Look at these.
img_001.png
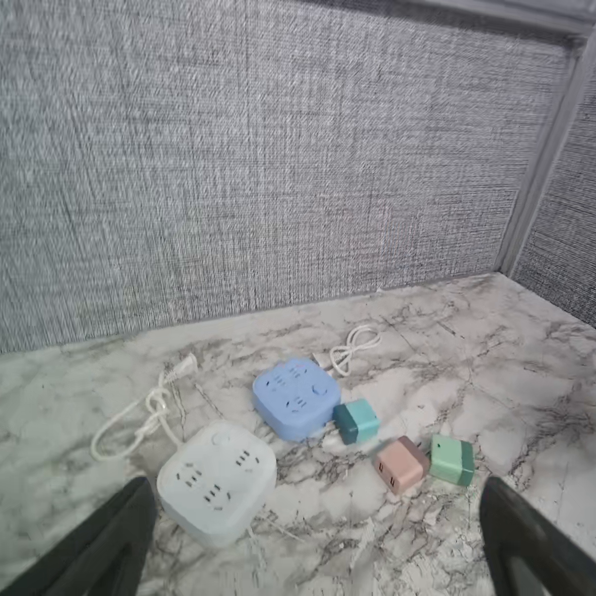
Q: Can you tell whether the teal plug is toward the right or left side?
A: right
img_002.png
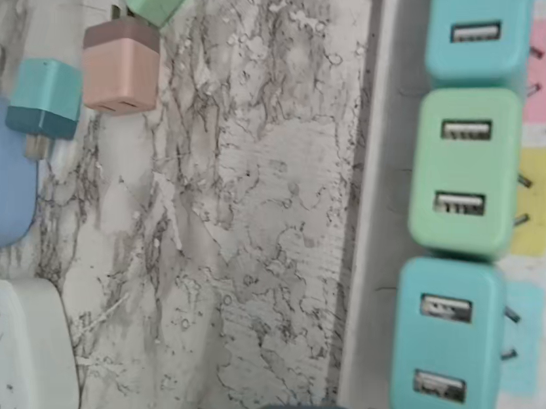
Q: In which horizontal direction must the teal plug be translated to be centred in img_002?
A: right
